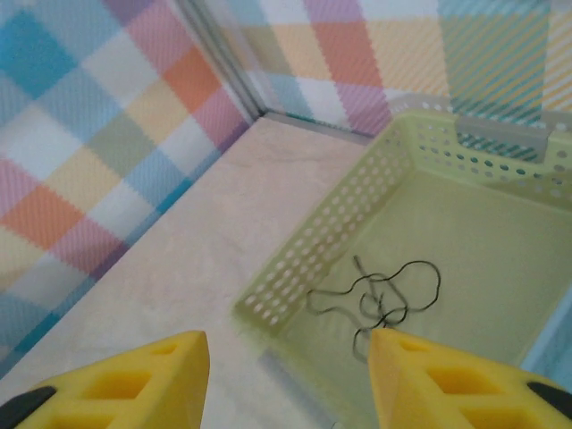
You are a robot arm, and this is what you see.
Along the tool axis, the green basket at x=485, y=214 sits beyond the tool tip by 25.0cm.
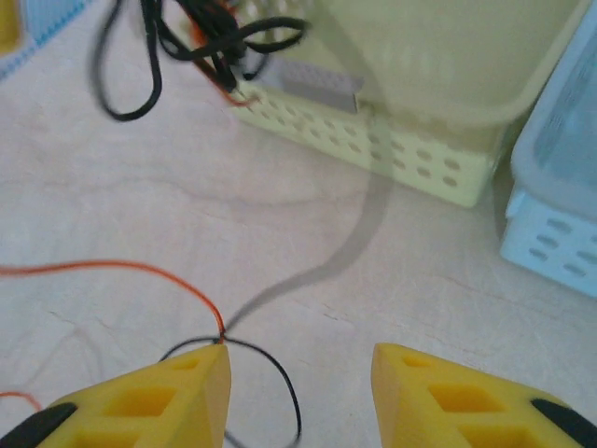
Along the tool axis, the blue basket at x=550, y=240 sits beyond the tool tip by 6.0cm.
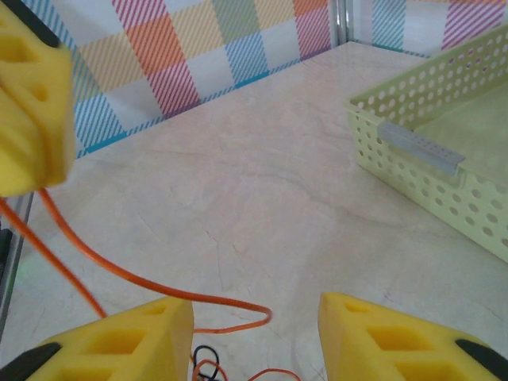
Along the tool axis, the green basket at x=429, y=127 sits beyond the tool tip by 31.7cm.
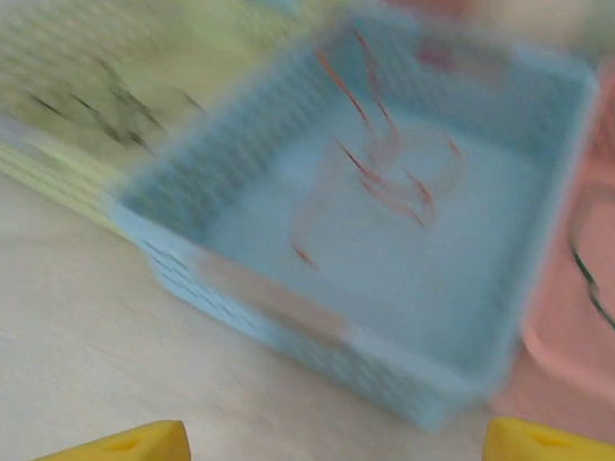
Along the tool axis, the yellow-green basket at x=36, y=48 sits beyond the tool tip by 33.9cm.
